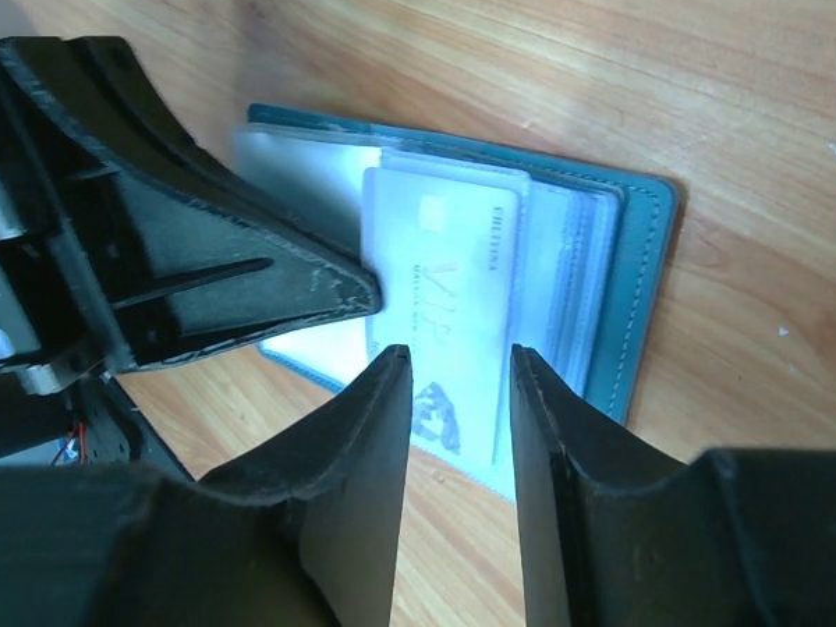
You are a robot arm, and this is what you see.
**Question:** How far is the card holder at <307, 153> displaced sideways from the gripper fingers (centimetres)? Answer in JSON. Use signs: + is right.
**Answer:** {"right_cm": -4.6}

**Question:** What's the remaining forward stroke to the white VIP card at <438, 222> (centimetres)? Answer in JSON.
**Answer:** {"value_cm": 4.2}

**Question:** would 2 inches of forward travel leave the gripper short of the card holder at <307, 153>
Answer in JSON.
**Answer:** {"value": true}

